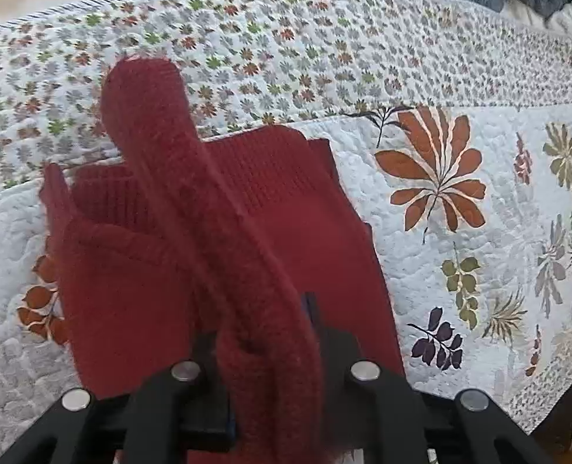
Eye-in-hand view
### How far is the dark red knit garment at pixel (133, 278) located from the flowered quilt at pixel (478, 243), in inches? Just the number.
15

### I'd like to know which is nearer the camera: the flowered quilt at pixel (478, 243) or the point at (193, 438).
point at (193, 438)

### If I'm looking through this camera, how far away is the dark red knit garment at pixel (133, 278), in inches? Just the number.
6

### Could you estimate how far the point at (471, 232) is from the camera, in inches? Just the number.
15

